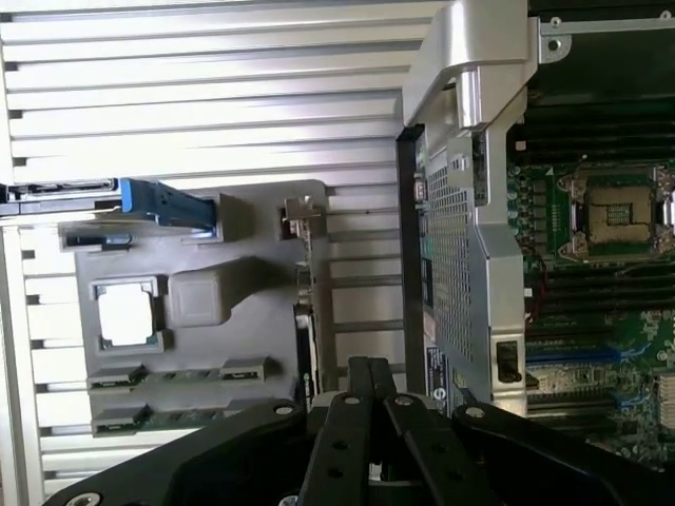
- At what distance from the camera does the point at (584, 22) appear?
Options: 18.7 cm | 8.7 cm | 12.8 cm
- 18.7 cm
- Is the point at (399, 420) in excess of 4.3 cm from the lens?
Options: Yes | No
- Yes
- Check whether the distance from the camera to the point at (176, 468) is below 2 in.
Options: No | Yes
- No
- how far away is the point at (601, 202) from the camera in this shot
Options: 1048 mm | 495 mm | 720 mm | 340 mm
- 340 mm
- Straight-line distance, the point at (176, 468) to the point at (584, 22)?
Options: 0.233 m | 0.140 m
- 0.233 m
